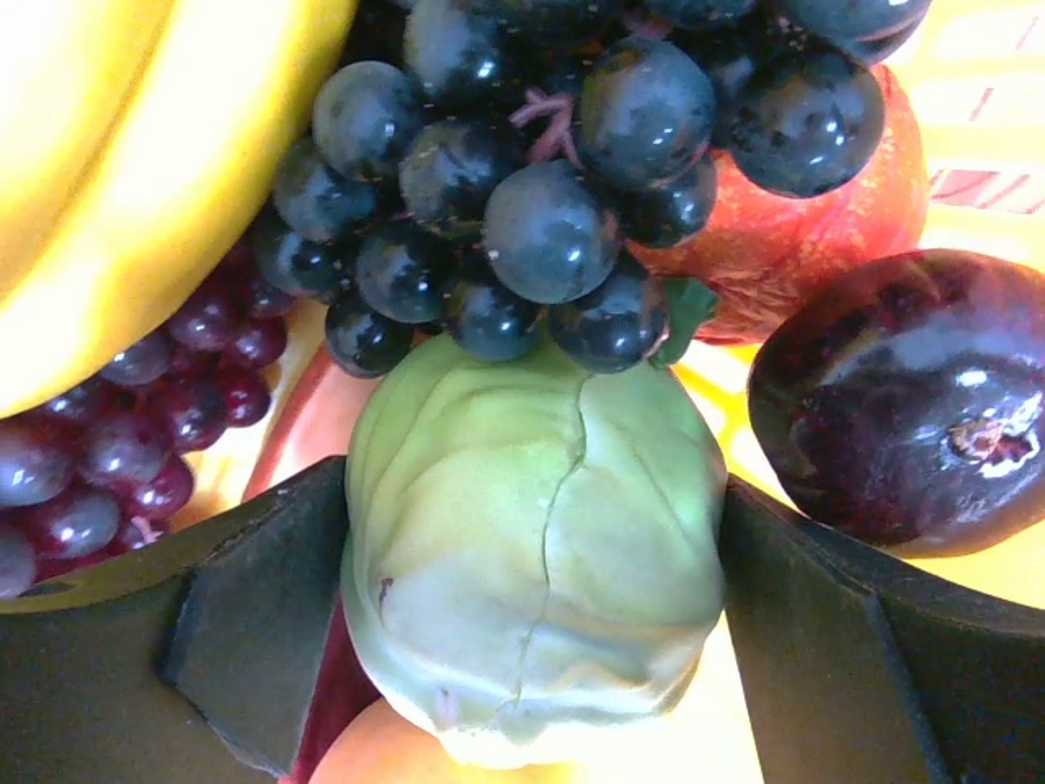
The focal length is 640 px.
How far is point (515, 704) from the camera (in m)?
0.10
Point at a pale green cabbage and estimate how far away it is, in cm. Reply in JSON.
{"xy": [531, 580], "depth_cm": 9.8}
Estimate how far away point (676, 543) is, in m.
0.10
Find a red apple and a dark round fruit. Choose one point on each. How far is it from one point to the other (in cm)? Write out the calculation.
Red apple: pixel (768, 249), depth ~ 11.0 cm
Dark round fruit: pixel (898, 391), depth ~ 9.7 cm
Difference in the image plane ~ 2.9 cm
Depth difference = 11.0 - 9.7 = 1.3 cm
Total distance = sqrt(difference in the image plane**2 + depth difference**2) = sqrt(2.9**2 + 1.3**2) = 3.2 cm
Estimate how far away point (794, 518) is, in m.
0.11
